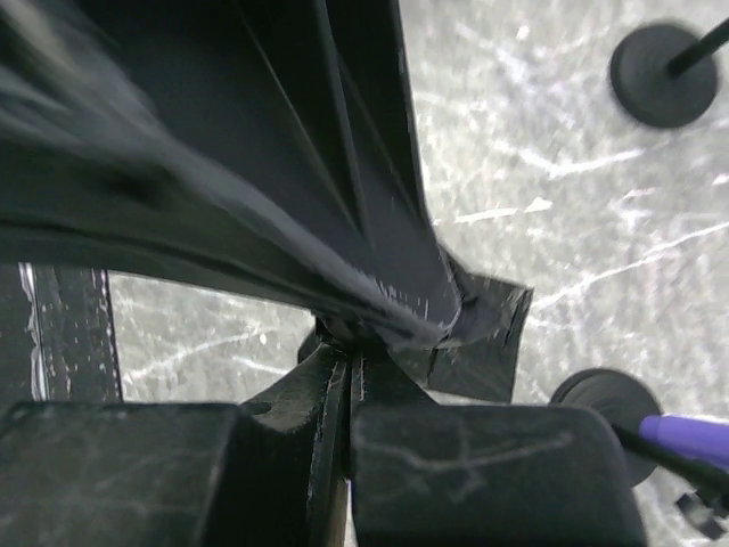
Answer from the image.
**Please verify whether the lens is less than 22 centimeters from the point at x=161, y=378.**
no

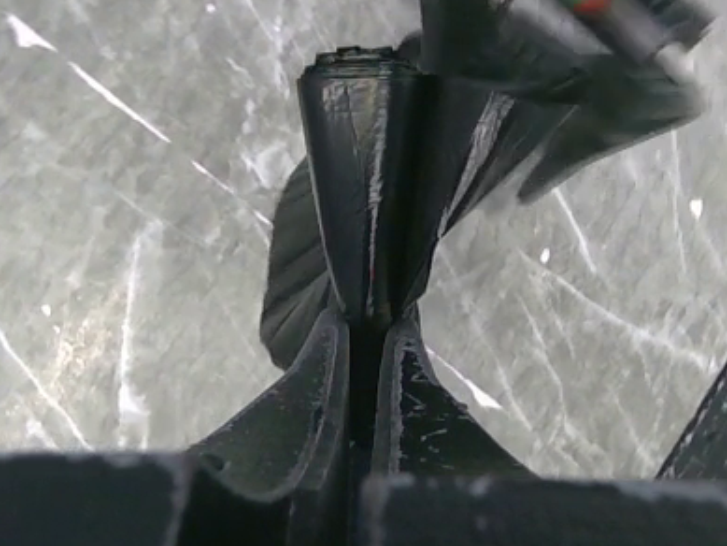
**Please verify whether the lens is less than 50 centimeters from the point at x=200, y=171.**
yes

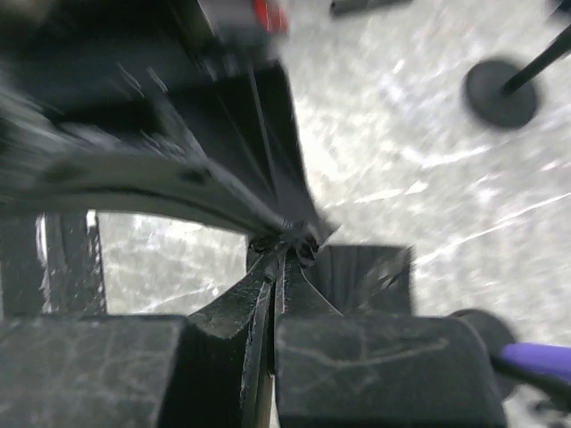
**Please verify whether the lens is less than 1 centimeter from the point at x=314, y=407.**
no

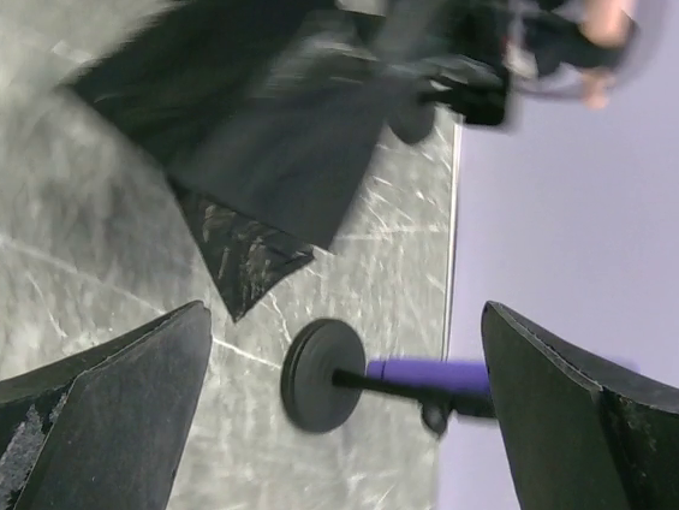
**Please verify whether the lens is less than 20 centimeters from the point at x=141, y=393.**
yes

